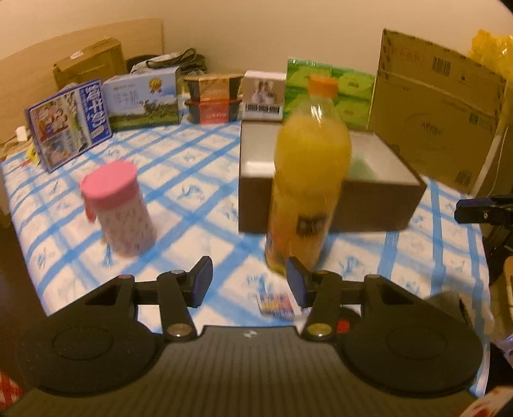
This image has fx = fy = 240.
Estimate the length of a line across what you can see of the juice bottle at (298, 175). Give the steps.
Actual size ≈ 8.1 cm
Edges: (274, 173), (344, 180)
Apparent size = √((344 - 274)² + (180 - 173)²) = 70 px
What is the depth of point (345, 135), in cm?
23.2
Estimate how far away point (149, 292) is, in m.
0.085
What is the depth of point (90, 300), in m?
0.067
